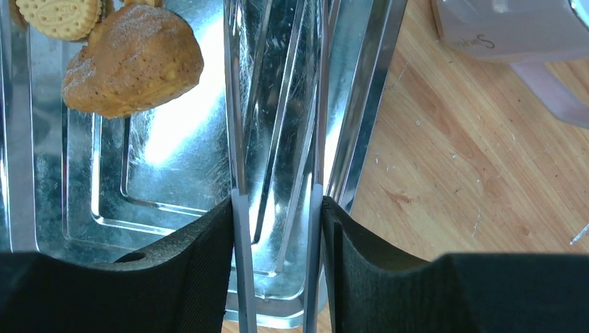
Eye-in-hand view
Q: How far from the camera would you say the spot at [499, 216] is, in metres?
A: 0.239 m from the camera.
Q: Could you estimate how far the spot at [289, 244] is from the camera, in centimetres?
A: That's 24.1 cm.
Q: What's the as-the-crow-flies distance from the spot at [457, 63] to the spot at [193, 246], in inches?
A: Roughly 8.3 in in a straight line.
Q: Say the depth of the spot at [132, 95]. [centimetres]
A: Depth: 19.1 cm.
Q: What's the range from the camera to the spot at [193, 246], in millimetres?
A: Looks like 84 mm.
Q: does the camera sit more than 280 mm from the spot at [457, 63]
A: nope
